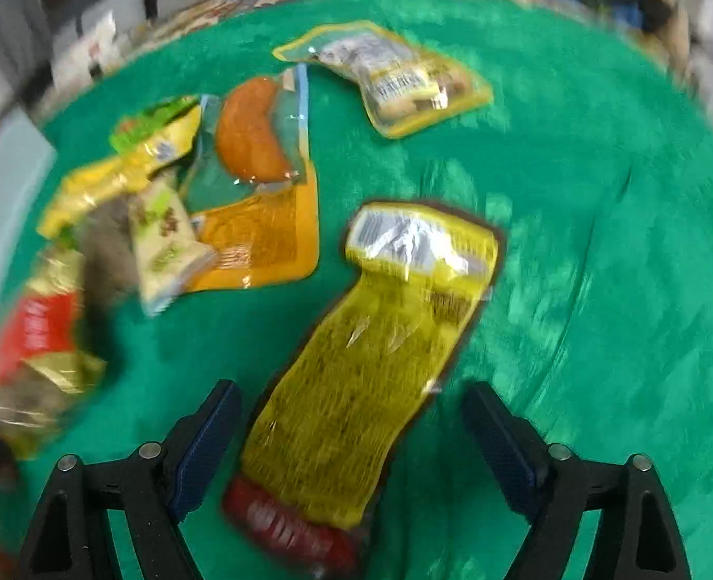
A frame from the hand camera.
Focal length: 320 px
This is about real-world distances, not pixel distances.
1. From point (497, 129), how far is point (427, 102)? Tell me briefly.
The distance is about 5 centimeters.
2. Between point (427, 93) and point (560, 231), how far is it? Tell me briefly.
Roughly 10 centimeters.
3. Checking: how far is point (450, 70) from point (207, 185)? Tell me briefly.
The distance is about 16 centimeters.
4. Say whether point (427, 102) is located less than 9 centimeters from the camera that shot this.
no
5. Say the depth of point (450, 70). Tell me briefly.
16 centimeters, roughly.
6. which of point (560, 231) and point (207, 185) does the camera see from farther away
Tell me briefly.
Point (207, 185) is further.
